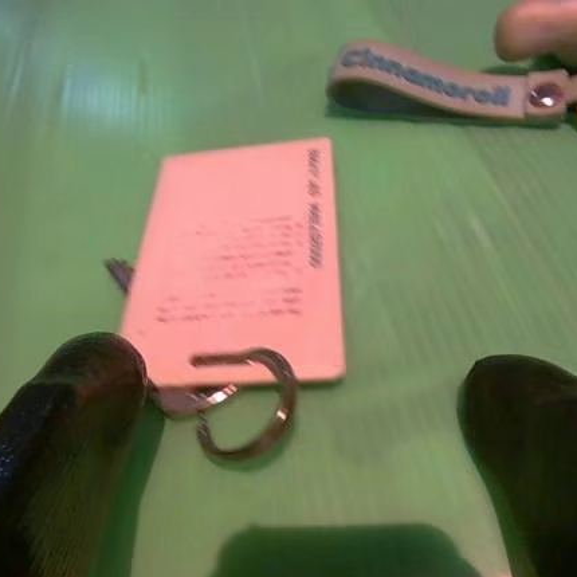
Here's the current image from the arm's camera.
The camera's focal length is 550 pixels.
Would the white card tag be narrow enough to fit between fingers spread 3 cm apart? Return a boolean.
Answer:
False
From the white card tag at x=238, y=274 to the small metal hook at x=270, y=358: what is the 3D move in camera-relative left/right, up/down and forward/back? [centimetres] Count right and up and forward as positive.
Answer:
(0.8, -2.0, -1.7)
